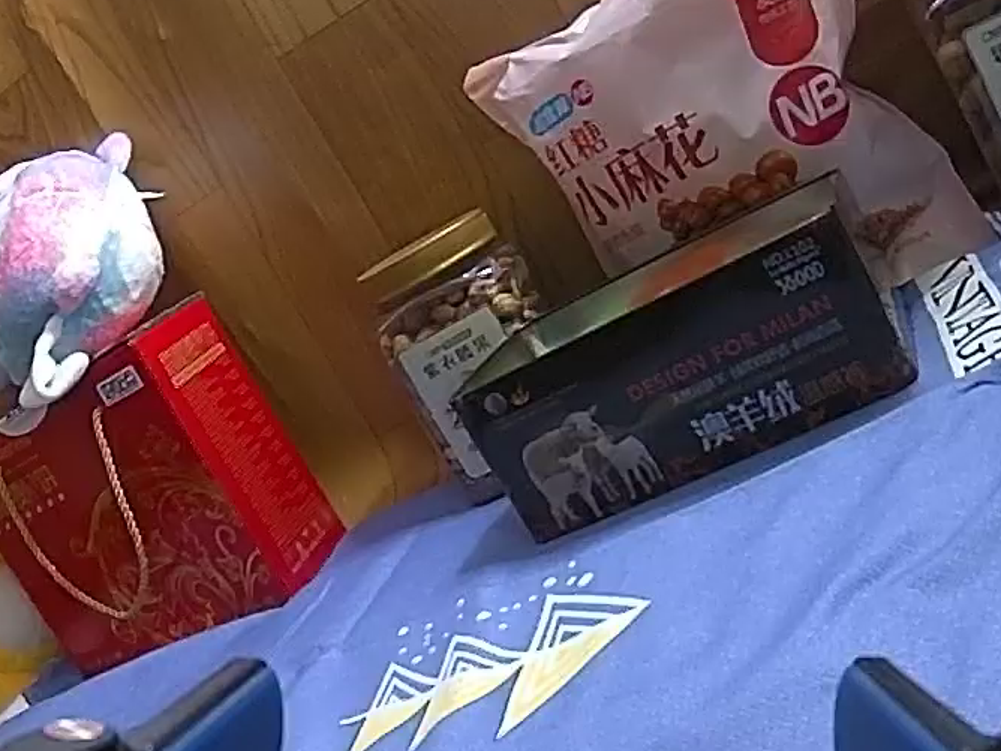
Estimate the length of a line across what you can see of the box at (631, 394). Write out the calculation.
Actual span: about 19.4 cm
Endpoints: (489, 463), (874, 277)
Apparent span = sqrt((874 - 489)^2 + (463 - 277)^2) = 428 px
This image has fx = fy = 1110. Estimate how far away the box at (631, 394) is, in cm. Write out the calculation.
Depth = focal length * actual span / apparent span = 1110 * 19.4 / 428 = 50.3 cm
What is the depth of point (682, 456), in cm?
49.2
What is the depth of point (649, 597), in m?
0.403
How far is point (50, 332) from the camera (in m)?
0.611
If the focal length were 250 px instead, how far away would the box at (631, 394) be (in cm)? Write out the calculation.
Depth = focal length * actual span / apparent span = 250 * 19.4 / 428 = 11.3 cm
